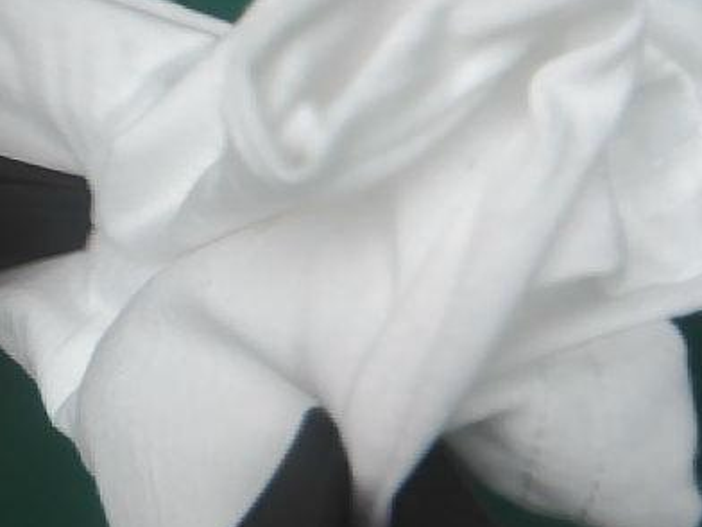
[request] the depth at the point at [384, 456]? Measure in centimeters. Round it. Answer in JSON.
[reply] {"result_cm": 10}
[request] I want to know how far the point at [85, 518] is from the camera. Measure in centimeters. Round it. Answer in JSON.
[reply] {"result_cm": 28}
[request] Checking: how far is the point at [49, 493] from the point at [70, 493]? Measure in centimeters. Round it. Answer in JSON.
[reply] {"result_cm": 1}
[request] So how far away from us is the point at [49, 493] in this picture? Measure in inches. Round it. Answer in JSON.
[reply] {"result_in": 11}
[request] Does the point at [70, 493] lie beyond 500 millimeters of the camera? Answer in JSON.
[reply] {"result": false}
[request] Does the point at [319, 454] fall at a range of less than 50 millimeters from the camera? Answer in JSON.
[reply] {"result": false}
